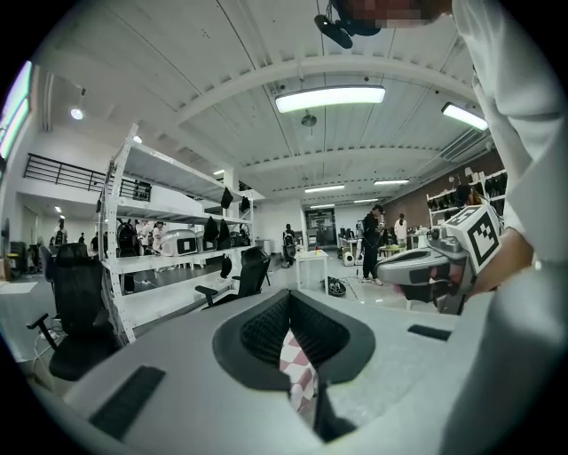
| closer: pixel (201,219) or pixel (258,255) | Pixel (258,255). |
| pixel (193,142) distance to camera | 1.60 m. |
| pixel (292,207) / pixel (287,206) distance | 0.21 m. |
| estimated 3D distance, pixel (374,252) to pixel (193,142) | 3.81 m. |
| pixel (324,201) / pixel (258,255) distance | 4.46 m. |
